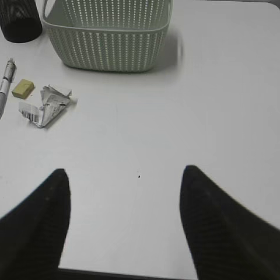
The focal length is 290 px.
Compare the basket at pixel (x=107, y=43) with the point at (x=73, y=9): which one is closer to the camera? Answer in a sentence.
Answer:
That's the basket at pixel (x=107, y=43).
Compare the point at (x=255, y=126) with the point at (x=73, y=186): which one is closer to the camera? Answer in a sentence.
Answer:
That's the point at (x=73, y=186).
Determine whether the desk at pixel (x=221, y=116) is located at a distance greater than 8 inches from the camera. (yes/no)
Answer:
yes
